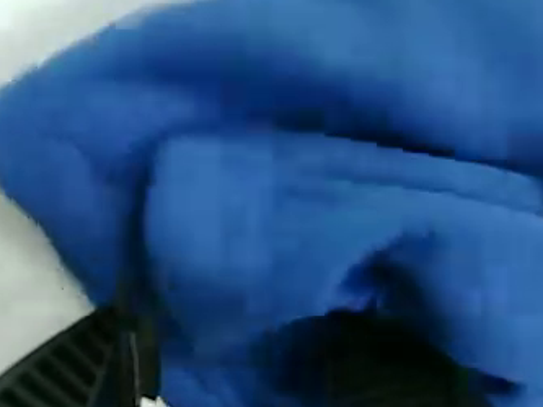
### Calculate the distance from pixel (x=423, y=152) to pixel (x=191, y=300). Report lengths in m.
Approx. 0.047 meters.

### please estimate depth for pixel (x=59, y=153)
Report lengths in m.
Approx. 0.123 meters.

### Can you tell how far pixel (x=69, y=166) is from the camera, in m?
Approx. 0.124 meters.

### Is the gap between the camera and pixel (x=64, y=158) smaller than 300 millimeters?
Yes.

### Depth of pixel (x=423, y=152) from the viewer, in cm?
Approx. 13.0 centimeters.

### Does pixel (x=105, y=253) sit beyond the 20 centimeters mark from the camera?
No.

